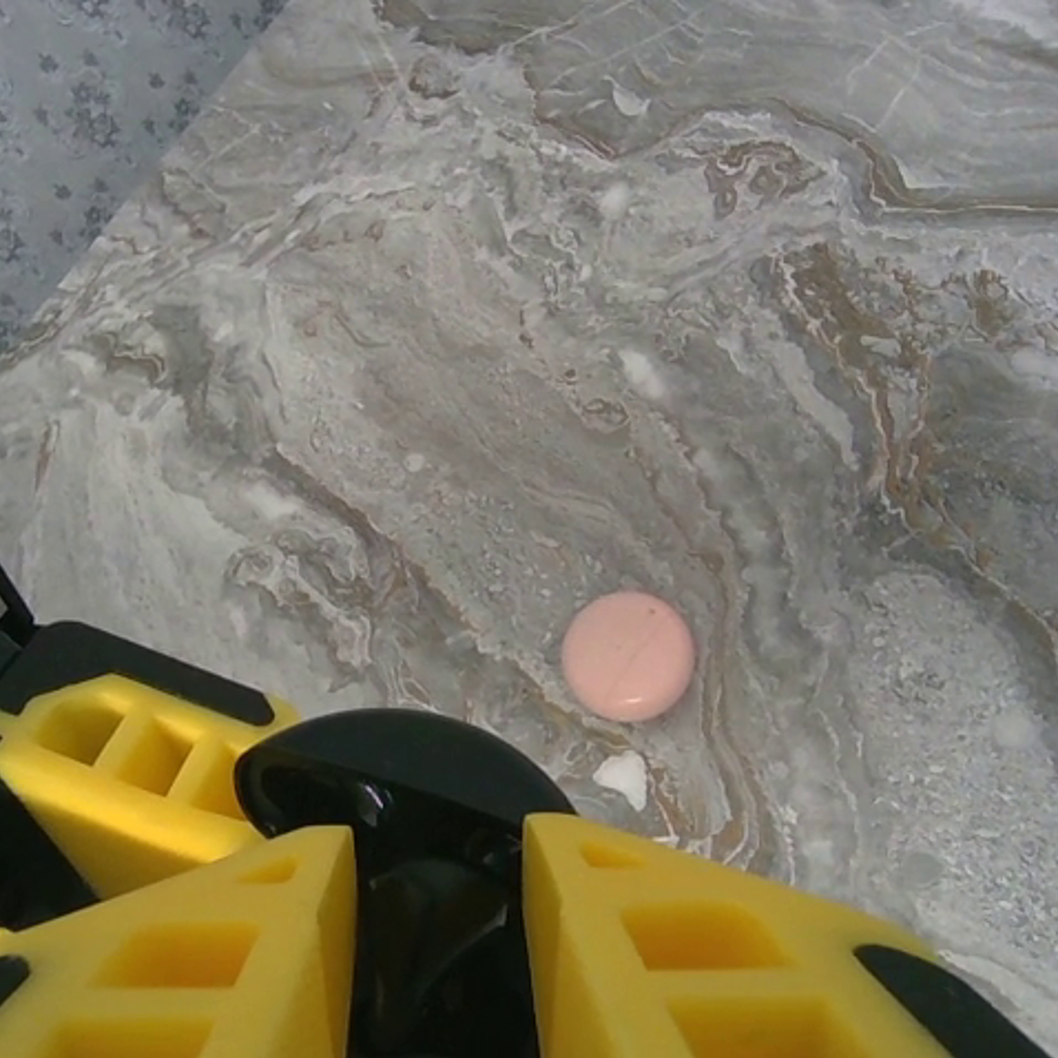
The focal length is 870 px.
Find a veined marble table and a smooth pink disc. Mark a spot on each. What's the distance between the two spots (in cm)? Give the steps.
Veined marble table: at (868, 310), depth ~ 36.1 cm
Smooth pink disc: at (627, 656), depth ~ 31.8 cm
Gap in the image plane ~ 17.8 cm
Depth gap = 36.1 - 31.8 = 4.3 cm
Straight-line distance = sqrt(gap in the image plane**2 + depth gap**2) = sqrt(17.8**2 + 4.3**2) = 18.3 cm
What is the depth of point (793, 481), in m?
0.343
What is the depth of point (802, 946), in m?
0.063
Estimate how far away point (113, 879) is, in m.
0.133
